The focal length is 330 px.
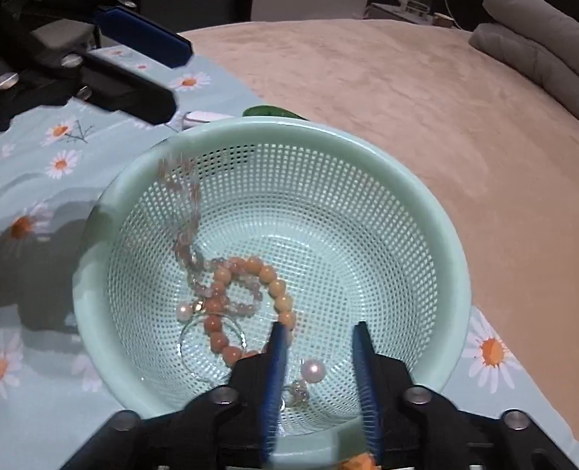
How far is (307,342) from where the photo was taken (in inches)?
8.27

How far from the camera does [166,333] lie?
19.8 centimetres

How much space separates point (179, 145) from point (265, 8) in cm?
179.5

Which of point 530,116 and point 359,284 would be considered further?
point 530,116

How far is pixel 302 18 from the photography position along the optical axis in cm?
168.2

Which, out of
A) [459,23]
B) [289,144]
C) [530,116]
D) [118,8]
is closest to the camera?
[118,8]

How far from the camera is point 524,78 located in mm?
830

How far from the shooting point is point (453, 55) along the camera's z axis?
741 mm

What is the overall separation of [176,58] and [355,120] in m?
0.281

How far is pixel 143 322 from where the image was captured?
18.4 cm

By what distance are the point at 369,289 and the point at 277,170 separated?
111mm

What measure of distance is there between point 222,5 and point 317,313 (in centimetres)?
177.4

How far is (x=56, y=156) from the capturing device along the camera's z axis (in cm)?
30.7

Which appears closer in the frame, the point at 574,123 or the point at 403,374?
the point at 403,374

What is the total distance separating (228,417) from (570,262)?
40.4 cm

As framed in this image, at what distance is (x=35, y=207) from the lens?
25.6cm

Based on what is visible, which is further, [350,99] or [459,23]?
[459,23]

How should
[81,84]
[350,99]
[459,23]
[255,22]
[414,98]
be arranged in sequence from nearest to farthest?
[81,84]
[350,99]
[414,98]
[255,22]
[459,23]

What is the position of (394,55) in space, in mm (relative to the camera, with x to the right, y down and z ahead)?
(220, -391, 620)

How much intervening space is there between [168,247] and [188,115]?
0.168 metres

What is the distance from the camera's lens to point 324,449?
0.350 feet

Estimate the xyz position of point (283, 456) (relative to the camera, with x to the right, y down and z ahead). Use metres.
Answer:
(-0.004, 0.082, 0.104)

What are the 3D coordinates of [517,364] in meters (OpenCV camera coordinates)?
(0.179, 0.102, 0.204)
